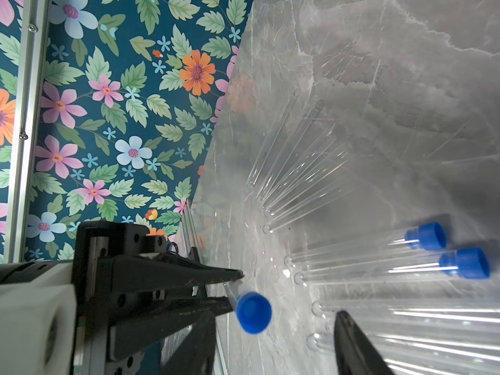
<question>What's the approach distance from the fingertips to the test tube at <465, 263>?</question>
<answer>Looks like 3.8 cm.</answer>
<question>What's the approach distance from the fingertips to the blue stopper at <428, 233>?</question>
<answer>Looks like 5.7 cm.</answer>
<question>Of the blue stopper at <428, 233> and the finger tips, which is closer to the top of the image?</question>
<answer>The blue stopper at <428, 233> is nearer the top of the image than the finger tips.</answer>
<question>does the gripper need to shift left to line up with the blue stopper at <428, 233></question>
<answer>no</answer>
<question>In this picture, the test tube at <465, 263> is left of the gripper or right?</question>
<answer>My answer: right.</answer>
